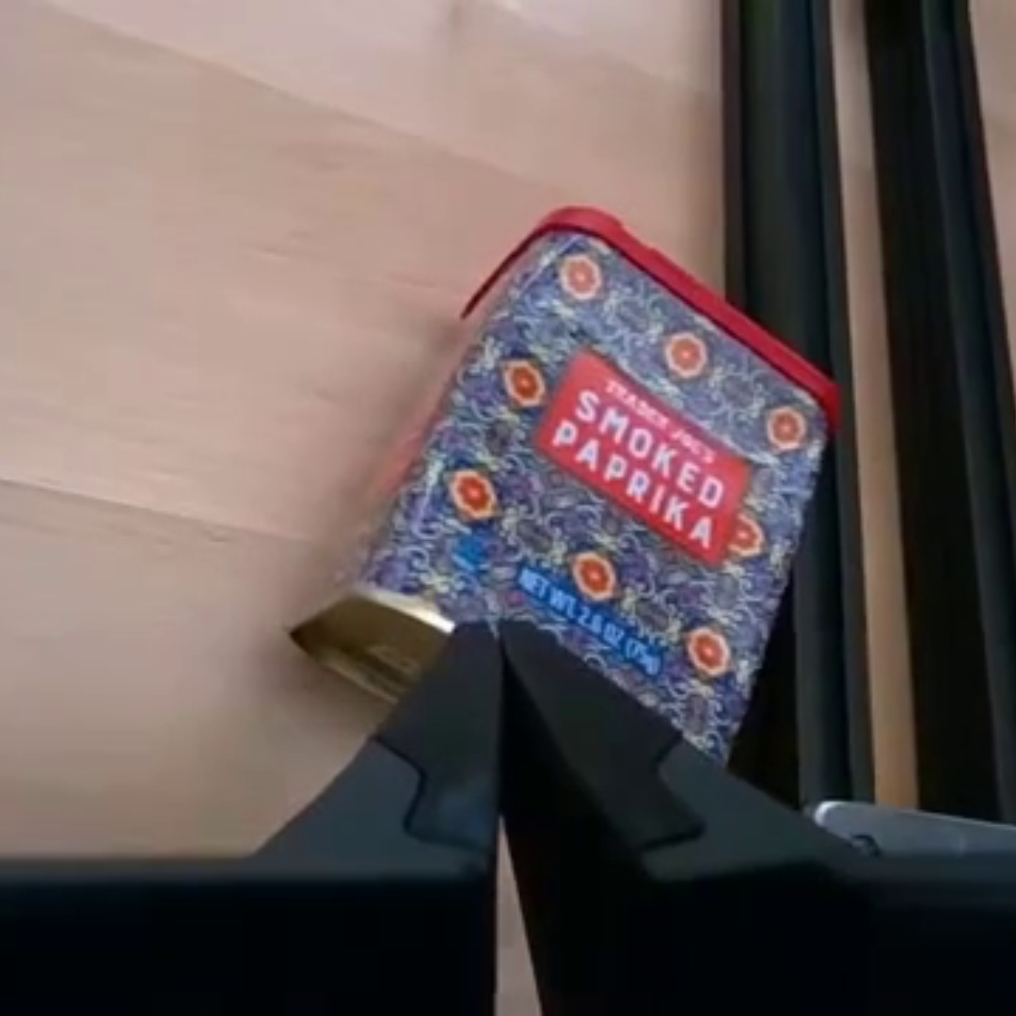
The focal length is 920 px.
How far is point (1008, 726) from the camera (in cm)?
19.9
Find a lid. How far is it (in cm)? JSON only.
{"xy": [571, 221], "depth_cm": 16.1}
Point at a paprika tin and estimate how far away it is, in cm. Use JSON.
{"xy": [596, 495], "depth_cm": 15.1}
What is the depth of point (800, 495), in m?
0.17
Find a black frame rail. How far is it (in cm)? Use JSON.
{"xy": [972, 582], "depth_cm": 21.0}
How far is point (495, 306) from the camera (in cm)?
15.6
